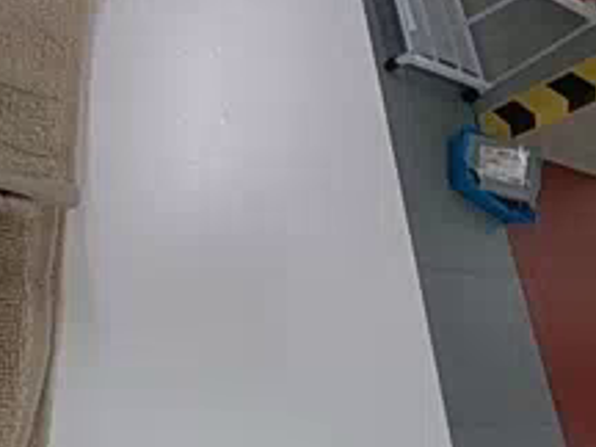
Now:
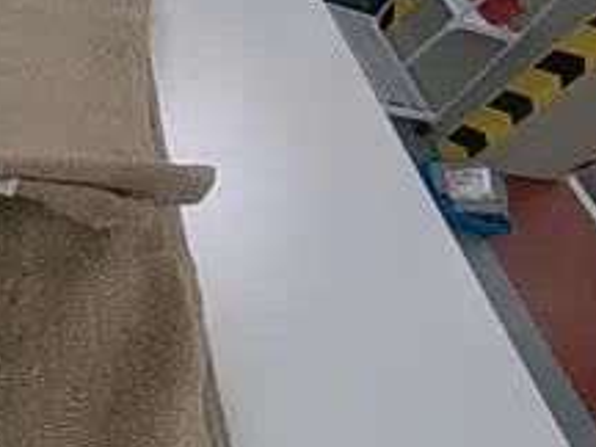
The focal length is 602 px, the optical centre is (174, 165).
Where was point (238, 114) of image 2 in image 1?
[184, 64]
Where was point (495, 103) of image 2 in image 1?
[555, 84]
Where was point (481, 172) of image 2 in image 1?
[519, 154]
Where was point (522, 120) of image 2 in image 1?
[580, 108]
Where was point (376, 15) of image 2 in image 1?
out of view
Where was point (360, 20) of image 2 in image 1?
out of view
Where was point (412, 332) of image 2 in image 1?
[320, 372]
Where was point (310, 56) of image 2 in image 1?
[308, 5]
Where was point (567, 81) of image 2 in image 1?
out of view
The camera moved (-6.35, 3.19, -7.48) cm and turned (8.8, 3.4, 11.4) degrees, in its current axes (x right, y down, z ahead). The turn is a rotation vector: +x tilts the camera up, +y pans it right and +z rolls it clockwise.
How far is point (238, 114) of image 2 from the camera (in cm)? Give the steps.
In image 1: (184, 64)
Lens distortion: small
Without the rotation = (184, 64) rotated by (-8.8, -3.4, -11.4) degrees = (138, 160)
Parallax in x = 138 - 238 = -100 px
Pixels from centre = 138 - 174 = -36 px
Depth = (focal length · move right - pixels from centre · move ahead) / parallax = (602 · (-6.35) - (-36) · (-7.48)) / (-100) = (-3822.7 - 269.28) / (-100) = -4091.98 / (-100) = 40.9 cm
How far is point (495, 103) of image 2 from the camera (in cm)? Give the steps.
In image 1: (555, 84)
Lens distortion: small
Without the rotation = (555, 84) rotated by (-8.8, -3.4, -11.4) degrees = (488, 111)
Parallax in y = 111 - 103 = 8 px, too small to triangulate
Depth ≈ 202.3 cm
